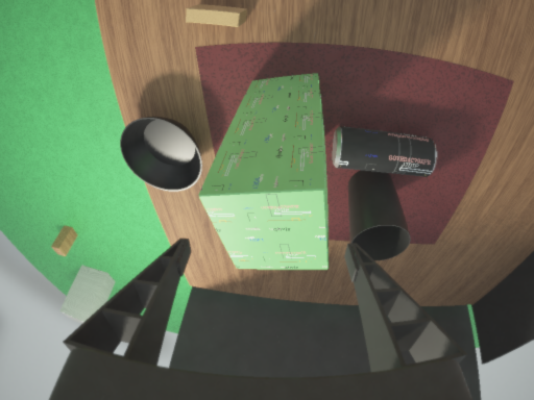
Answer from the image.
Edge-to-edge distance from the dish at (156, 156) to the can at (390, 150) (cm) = 17.4
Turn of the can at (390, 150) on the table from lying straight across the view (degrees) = 1
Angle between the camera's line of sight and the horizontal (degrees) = 44
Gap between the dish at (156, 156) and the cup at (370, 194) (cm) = 21.2
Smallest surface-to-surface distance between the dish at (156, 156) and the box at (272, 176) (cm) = 8.2
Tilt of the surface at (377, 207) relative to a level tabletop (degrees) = 88
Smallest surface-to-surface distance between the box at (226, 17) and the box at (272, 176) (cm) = 7.4
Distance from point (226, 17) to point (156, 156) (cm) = 25.6
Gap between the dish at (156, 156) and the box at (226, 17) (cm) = 12.9
